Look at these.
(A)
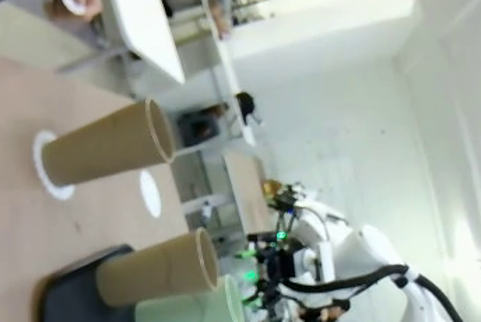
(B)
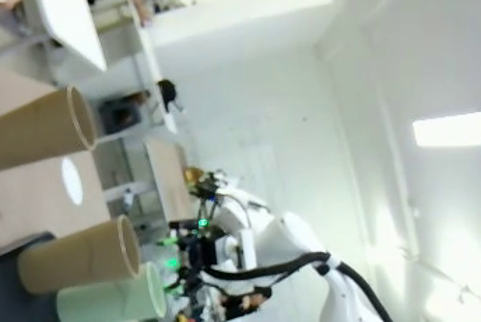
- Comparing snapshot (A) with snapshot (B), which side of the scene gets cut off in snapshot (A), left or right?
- right
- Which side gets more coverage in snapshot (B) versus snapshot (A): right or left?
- right
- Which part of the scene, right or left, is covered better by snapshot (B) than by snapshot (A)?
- right
